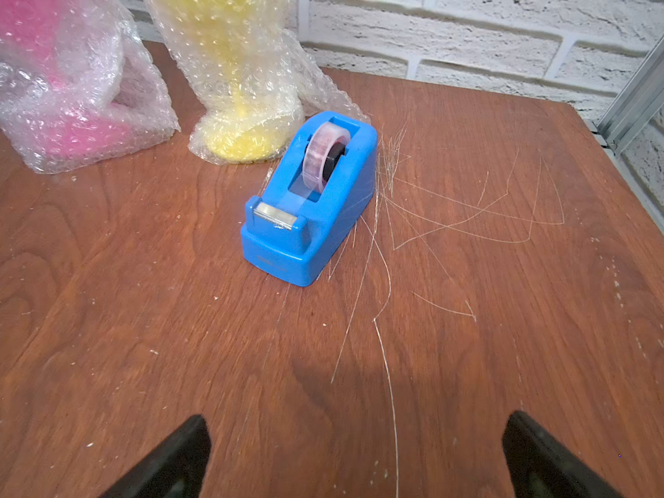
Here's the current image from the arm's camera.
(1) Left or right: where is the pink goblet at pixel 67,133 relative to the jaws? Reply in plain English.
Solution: With the gripper as reference, the pink goblet at pixel 67,133 sits to the left.
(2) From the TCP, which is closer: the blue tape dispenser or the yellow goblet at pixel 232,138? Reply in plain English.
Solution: Between the yellow goblet at pixel 232,138 and the blue tape dispenser, the end-of-arm tool is nearest to the blue tape dispenser.
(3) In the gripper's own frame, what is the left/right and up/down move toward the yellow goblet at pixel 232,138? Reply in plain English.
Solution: To center the yellow goblet at pixel 232,138 on the tool axis, the gripper moves 10.2 centimetres to the left and 6.4 centimetres up.
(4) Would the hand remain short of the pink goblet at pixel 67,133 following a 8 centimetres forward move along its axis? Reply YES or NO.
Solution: YES
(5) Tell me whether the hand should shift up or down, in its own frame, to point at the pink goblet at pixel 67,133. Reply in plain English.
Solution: In the end effector's frame, the vertical direction toward the pink goblet at pixel 67,133 is up.
